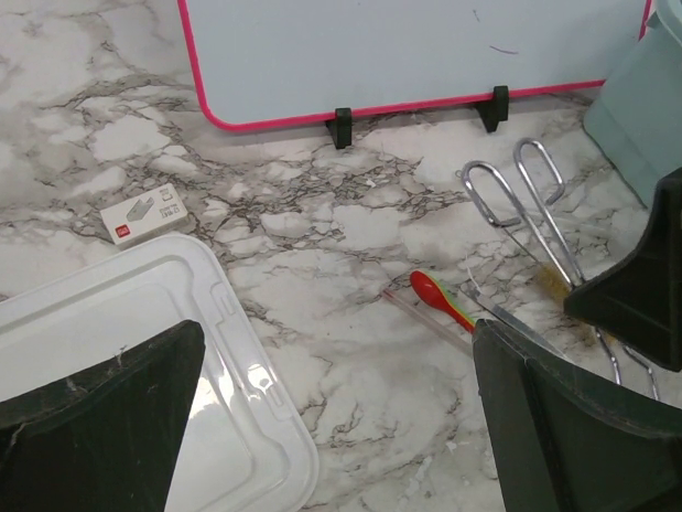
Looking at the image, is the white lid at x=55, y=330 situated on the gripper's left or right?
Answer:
Left, as far as I can tell.
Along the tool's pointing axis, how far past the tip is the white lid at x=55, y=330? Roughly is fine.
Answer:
About 0.09 m along the axis.
